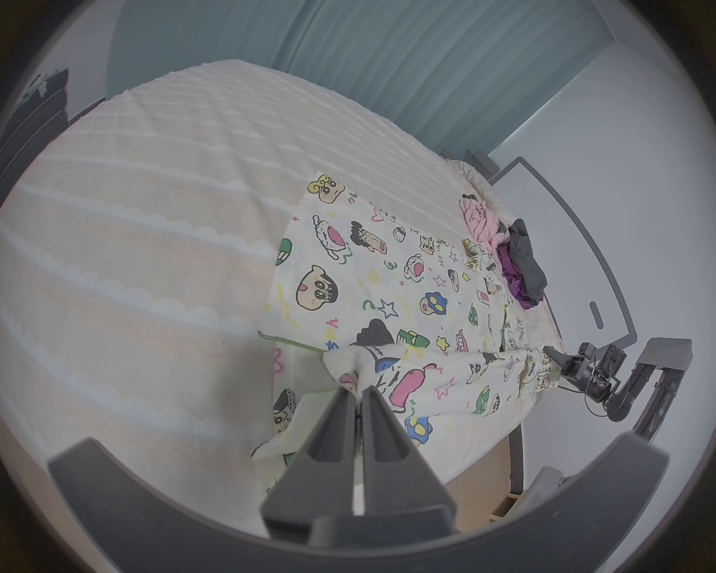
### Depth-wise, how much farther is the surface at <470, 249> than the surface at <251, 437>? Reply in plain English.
Roughly 33.5 cm farther from the camera.

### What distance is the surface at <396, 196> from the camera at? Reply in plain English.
I'd estimate 38.5 cm.

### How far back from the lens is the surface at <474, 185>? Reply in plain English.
Roughly 102.6 cm.

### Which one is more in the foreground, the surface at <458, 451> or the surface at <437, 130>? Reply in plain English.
The surface at <458, 451> is closest.

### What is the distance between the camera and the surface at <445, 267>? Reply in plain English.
Maybe 34.3 cm.

